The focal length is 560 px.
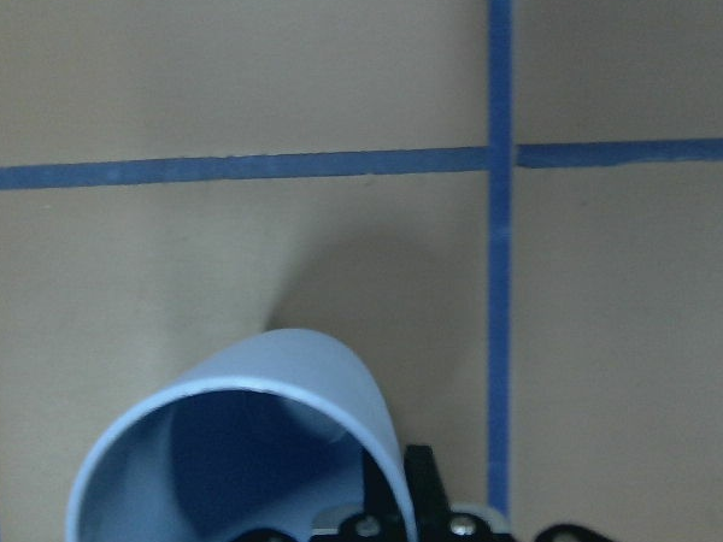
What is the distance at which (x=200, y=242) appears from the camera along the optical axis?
0.792 feet

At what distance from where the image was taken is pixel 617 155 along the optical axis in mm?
234

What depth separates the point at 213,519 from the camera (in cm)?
18.6

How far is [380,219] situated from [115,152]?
11.6 centimetres

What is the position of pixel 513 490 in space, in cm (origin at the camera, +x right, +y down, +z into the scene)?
(6.9, 10.0, 25.2)

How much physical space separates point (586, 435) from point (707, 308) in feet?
0.250

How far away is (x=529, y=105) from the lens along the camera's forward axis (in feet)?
0.762

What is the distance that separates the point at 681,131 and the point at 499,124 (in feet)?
0.250

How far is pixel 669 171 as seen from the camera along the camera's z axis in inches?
9.23

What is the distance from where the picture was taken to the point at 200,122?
0.772ft

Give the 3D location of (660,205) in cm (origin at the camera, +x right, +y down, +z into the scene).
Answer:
(12.7, -2.8, 23.6)

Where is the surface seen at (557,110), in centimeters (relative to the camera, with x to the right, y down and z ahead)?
(8.2, -6.7, 23.2)

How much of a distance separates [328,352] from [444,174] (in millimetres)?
90

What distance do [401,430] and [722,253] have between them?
6.23 inches

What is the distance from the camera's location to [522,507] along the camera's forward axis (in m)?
0.253

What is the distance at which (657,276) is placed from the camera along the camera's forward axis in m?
0.240

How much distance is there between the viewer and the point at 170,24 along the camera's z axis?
0.231 metres

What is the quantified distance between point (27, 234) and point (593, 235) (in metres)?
0.245
